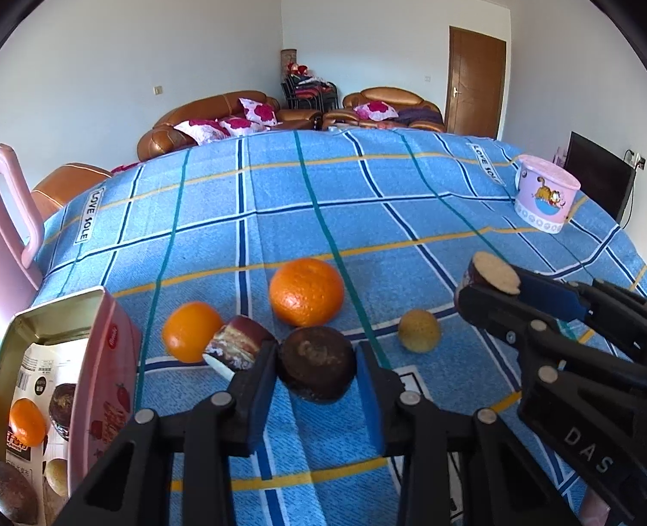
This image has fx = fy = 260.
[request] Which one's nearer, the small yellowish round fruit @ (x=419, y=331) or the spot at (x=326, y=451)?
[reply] The spot at (x=326, y=451).
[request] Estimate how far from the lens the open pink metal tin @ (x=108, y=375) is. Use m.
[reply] About 0.100 m.
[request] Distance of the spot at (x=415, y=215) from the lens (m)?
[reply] About 0.266 m.
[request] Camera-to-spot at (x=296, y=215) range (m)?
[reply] About 0.260 m.
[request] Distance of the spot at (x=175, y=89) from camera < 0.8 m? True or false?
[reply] False.
